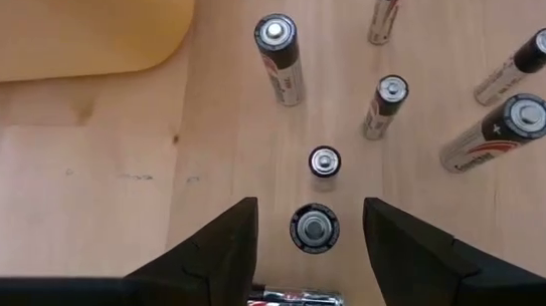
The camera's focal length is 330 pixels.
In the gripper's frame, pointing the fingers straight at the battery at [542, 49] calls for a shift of 6.9 cm to the right and 5.2 cm up.
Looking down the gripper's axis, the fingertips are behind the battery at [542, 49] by 0.9 cm.
